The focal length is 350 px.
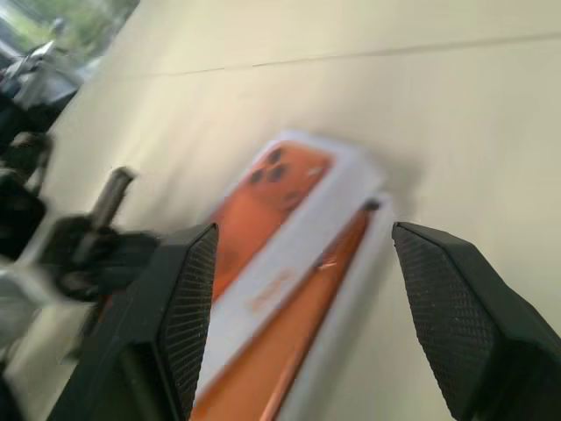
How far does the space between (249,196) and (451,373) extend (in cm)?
18.2

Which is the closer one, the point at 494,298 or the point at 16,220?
the point at 494,298

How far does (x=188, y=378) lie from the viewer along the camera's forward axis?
0.070m

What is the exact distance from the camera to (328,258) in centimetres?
18.6

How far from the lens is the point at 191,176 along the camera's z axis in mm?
353

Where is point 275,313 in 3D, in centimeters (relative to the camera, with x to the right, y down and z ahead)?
(0.0, 5.5, 18.4)

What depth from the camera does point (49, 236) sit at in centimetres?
20.8

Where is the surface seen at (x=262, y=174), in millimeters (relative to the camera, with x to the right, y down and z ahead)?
(-10, -25, 244)

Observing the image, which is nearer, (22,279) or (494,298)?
(494,298)

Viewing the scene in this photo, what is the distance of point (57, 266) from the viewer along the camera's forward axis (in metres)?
0.211

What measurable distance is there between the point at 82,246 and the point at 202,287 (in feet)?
0.568

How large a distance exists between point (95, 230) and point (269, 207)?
0.116 meters

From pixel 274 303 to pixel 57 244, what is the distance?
5.48 inches

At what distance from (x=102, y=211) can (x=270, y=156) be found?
0.125 m

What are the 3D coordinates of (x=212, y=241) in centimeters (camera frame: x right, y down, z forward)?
(-1.7, 0.9, 9.4)

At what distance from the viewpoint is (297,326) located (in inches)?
6.90

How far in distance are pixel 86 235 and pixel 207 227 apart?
0.167 metres

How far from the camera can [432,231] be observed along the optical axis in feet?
0.295

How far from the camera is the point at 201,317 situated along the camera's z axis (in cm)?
8.1

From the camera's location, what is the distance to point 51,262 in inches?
8.21

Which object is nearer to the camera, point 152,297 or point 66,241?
point 152,297

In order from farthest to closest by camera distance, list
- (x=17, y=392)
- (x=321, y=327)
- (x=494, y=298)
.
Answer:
(x=17, y=392), (x=321, y=327), (x=494, y=298)

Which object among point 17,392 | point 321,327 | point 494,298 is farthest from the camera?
point 17,392
